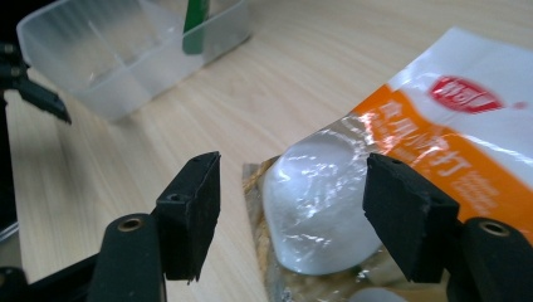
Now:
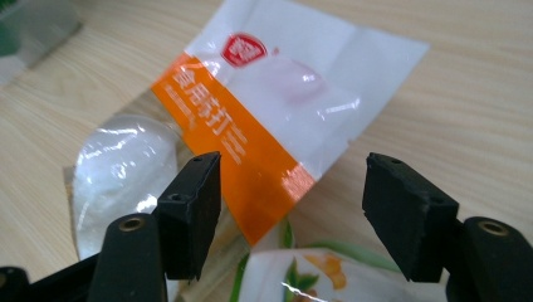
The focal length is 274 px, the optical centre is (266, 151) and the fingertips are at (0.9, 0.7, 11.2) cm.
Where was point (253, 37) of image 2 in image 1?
[480, 84]
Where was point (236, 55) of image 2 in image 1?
[449, 97]
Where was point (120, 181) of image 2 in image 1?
[323, 194]
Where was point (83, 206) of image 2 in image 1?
[284, 208]
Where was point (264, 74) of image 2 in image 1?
[507, 127]
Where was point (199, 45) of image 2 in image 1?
[404, 81]
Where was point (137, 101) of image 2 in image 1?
[340, 121]
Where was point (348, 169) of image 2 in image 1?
out of view
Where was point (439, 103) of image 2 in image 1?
out of view
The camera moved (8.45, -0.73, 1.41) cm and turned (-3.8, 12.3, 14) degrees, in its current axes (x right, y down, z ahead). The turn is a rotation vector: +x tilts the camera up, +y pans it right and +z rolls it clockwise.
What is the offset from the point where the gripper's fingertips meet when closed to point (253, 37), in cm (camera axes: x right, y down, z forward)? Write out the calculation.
Match in image 1: (480, 84)
Lens distortion: small
Without the rotation = (480, 84) rotated by (3.8, -12.3, -14) degrees = (381, 35)
Disparity in x = 381 - 253 = 128 px
Pixels from centre = 381 - 266 = 115 px
Depth = (focal length × move right - pixels from centre × move ahead) / disparity = (274 × 8.45 - 115 × 1.41) / 128 = (2315.3 - 162.15) / 128 = 2153.15 / 128 = 16.8 cm
Right of the camera = (x - centre x) × depth / focal length = (253 - 266) × 16.8 / 274 = -0.8 cm
Down from the camera = (y - centre y) × depth / focal length = (37 - 151) × 16.8 / 274 = -7.0 cm
From the fingertips = (right, down, depth) - fingertips = (-0.8, -7.0, 16.8) - (0.9, 0.7, 11.2) = (-1.7, -7.7, 5.6) cm
If I closed now, would that point be between the fingertips? no
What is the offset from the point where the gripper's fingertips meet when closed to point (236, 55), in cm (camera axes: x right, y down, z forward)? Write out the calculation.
Match in image 1: (449, 97)
Lens distortion: small
Without the rotation = (449, 97) rotated by (3.8, -12.3, -14) degrees = (358, 52)
Disparity in x = 358 - 236 = 122 px
Pixels from centre = 358 - 266 = 92 px
Depth = (focal length × move right - pixels from centre × move ahead) / disparity = (274 × 8.45 - 92 × 1.41) / 122 = (2315.3 - 129.72) / 122 = 2185.58 / 122 = 17.9 cm
Right of the camera = (x - centre x) × depth / focal length = (236 - 266) × 17.9 / 274 = -2.0 cm
Down from the camera = (y - centre y) × depth / focal length = (55 - 151) × 17.9 / 274 = -6.3 cm
From the fingertips = (right, down, depth) - fingertips = (-2.0, -6.3, 17.9) - (0.9, 0.7, 11.2) = (-2.9, -7.0, 6.7) cm
If I closed now, would that point be between the fingertips? no
